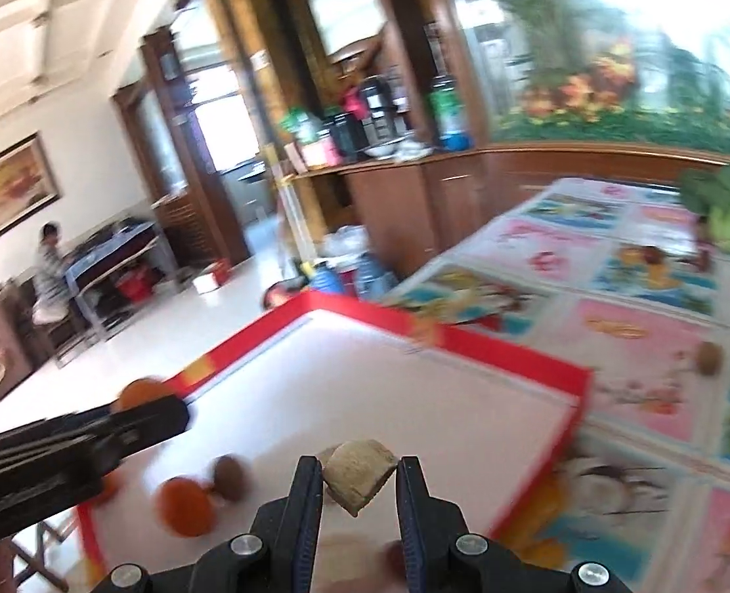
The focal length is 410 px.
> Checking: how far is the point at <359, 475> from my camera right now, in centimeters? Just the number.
10
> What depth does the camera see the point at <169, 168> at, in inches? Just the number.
151
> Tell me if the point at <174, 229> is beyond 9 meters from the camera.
no
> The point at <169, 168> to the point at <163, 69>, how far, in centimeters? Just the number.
121
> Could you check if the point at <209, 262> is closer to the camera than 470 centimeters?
yes
